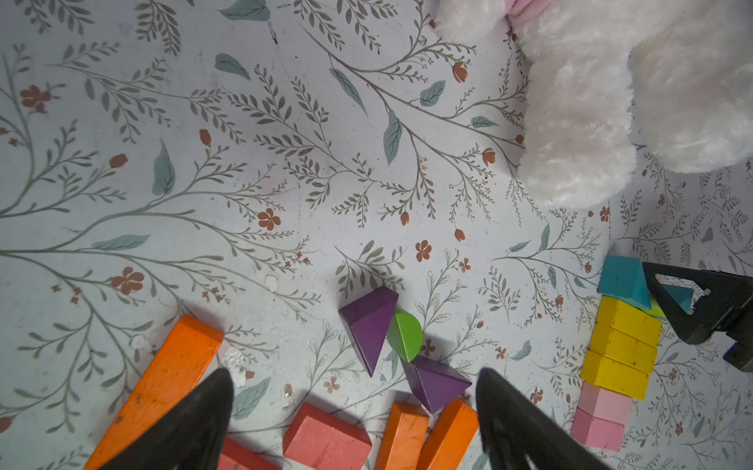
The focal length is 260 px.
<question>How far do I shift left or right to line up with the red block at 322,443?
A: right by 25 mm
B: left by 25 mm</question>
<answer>B</answer>
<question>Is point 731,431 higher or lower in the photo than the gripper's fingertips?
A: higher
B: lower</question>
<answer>B</answer>
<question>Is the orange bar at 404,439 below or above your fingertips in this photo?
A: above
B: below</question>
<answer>B</answer>
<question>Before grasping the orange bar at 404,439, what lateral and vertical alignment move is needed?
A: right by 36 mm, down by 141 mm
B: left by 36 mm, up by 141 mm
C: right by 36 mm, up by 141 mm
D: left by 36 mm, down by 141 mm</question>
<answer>A</answer>
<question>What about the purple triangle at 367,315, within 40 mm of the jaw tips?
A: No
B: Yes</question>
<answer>A</answer>
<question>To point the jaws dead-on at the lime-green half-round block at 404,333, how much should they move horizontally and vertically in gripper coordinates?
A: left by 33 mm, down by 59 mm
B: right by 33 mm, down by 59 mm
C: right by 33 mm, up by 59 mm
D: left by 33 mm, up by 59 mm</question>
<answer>B</answer>
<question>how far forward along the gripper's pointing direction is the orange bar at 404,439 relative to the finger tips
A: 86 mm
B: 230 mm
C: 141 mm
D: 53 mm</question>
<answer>D</answer>
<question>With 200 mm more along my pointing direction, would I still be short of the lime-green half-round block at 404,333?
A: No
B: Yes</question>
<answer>A</answer>
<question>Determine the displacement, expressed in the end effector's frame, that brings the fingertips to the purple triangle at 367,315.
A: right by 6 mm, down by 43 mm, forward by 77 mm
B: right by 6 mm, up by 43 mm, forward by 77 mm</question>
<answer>A</answer>
